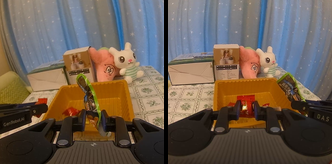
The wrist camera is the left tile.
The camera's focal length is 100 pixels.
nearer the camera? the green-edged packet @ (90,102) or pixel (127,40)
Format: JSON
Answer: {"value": "green-edged packet @ (90,102)"}
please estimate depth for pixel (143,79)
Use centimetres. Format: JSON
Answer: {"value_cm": 46.9}
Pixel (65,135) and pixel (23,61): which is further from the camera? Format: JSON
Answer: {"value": "pixel (23,61)"}
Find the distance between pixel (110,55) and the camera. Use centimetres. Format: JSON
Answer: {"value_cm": 49.8}
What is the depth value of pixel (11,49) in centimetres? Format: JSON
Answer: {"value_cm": 115.9}
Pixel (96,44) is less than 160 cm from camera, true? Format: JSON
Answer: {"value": true}
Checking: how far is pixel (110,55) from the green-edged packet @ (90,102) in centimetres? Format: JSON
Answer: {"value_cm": 40.9}
